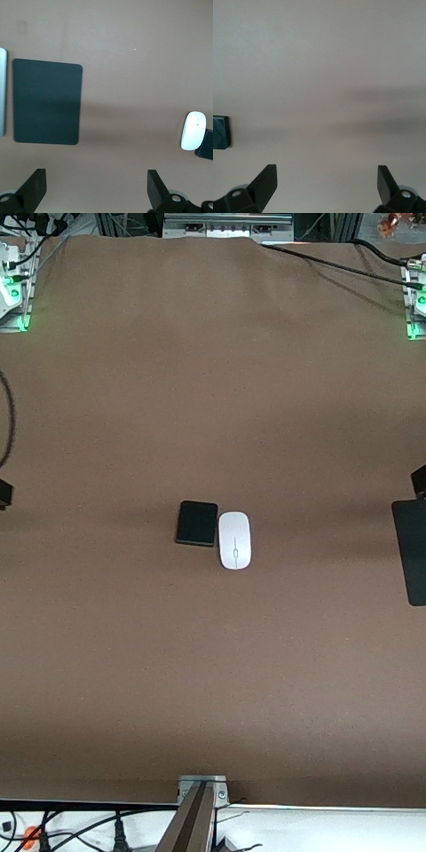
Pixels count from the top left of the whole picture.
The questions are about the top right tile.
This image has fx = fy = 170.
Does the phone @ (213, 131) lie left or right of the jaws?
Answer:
left
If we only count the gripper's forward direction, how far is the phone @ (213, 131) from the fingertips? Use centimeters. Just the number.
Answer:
25
